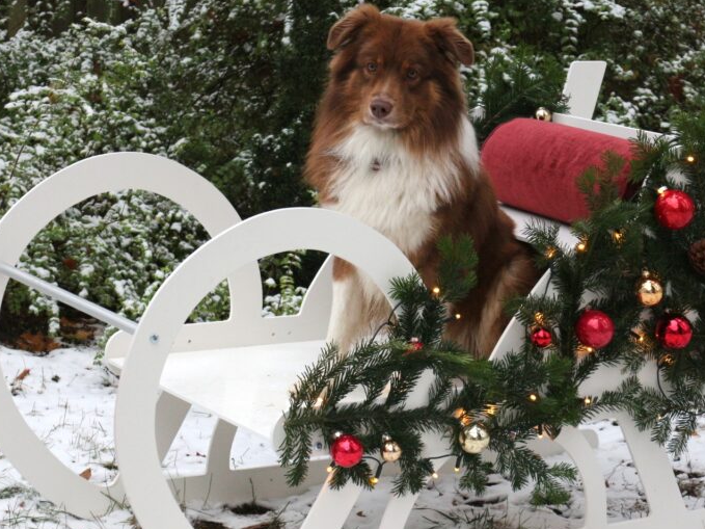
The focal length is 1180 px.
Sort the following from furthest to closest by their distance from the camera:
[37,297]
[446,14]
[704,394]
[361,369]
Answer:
[446,14], [37,297], [704,394], [361,369]

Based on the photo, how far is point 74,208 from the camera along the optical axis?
17.2 ft

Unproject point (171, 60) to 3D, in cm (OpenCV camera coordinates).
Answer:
(-90, -102, 594)

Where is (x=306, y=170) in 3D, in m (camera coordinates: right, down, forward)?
(-0.12, -0.25, 3.12)

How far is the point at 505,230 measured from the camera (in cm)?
312

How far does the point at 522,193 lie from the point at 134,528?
57.6 inches

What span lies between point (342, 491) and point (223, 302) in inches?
96.2

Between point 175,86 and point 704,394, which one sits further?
point 175,86

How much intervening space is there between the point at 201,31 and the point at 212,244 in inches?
143

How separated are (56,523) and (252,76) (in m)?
3.24

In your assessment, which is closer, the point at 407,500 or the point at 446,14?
the point at 407,500

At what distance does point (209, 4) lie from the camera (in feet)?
19.3

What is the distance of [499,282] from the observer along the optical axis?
303cm

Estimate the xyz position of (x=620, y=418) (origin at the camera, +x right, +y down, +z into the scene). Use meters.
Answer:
(0.70, 0.40, 3.06)

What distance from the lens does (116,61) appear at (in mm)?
5612

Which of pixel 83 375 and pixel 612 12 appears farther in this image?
pixel 612 12

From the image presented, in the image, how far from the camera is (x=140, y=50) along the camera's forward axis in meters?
6.16

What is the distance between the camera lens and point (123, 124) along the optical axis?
213 inches

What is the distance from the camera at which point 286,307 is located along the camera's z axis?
4892mm

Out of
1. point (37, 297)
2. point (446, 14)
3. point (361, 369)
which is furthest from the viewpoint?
point (446, 14)

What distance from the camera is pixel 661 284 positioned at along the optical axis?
294cm

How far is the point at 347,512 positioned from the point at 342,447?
196mm

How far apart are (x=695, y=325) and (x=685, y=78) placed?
3343 millimetres
